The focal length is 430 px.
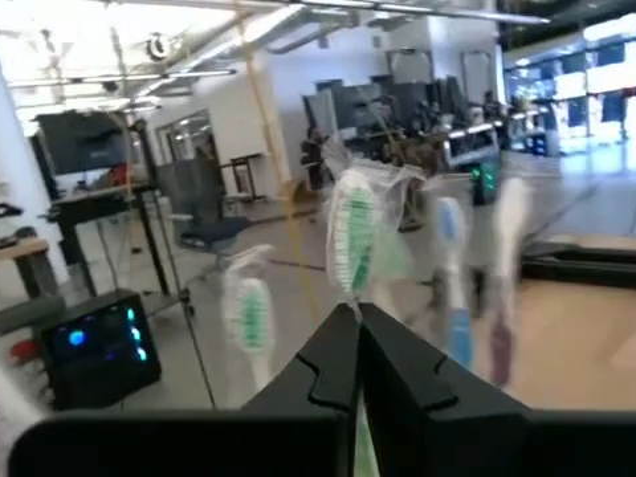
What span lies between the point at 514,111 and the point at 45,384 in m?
5.177

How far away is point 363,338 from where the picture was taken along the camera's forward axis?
0.289 feet

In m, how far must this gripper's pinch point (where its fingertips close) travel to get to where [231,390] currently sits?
2.024

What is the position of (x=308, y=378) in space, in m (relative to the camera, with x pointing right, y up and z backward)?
(-0.002, -0.022, -0.067)

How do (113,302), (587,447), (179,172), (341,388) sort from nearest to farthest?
(587,447) → (341,388) → (113,302) → (179,172)

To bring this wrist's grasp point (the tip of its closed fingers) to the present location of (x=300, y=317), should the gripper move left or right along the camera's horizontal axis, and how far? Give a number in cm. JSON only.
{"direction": "left", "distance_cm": 11.9}

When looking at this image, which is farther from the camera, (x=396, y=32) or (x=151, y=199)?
(x=396, y=32)

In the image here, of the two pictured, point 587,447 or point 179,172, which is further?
point 179,172

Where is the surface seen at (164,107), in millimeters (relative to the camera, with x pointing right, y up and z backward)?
(-1829, 1557, -5103)

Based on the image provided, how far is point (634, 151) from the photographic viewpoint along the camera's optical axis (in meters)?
4.695

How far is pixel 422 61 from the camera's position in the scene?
527.9 cm

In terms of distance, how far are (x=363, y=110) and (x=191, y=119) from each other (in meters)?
2.102

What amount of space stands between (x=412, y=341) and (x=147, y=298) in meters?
3.261

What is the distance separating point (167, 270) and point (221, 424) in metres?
3.472

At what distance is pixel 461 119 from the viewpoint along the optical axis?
15.739 ft

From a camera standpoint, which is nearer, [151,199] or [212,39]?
[151,199]

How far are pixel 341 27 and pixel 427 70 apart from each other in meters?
1.202

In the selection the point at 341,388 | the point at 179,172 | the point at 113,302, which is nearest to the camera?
the point at 341,388

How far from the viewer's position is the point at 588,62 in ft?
15.693

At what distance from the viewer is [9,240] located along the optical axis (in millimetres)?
2082

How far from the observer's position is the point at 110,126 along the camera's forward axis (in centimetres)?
260.6

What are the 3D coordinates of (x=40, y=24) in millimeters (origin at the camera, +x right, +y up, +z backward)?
(-2713, 2090, -4140)

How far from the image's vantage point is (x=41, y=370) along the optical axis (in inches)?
78.60

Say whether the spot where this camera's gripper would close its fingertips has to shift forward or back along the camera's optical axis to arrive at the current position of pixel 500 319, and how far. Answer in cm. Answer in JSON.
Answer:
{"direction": "forward", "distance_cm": 10.7}

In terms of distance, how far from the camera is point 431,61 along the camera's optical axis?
17.321 ft

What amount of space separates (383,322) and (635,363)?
0.331m

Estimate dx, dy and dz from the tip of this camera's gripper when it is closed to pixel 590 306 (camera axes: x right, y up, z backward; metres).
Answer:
(0.258, -0.047, -0.310)
